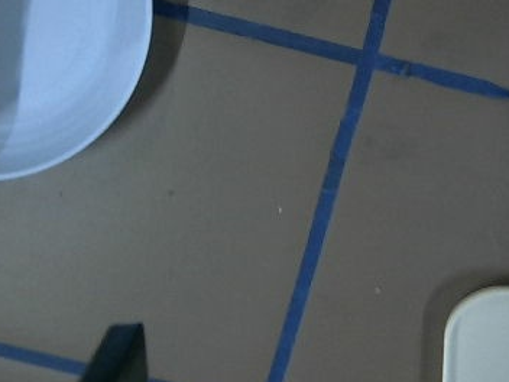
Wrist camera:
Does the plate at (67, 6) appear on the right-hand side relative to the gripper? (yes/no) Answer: no
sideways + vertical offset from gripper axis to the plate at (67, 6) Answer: 14.6 cm to the left; 8.2 cm up
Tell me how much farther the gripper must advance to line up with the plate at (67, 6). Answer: 24.0 cm
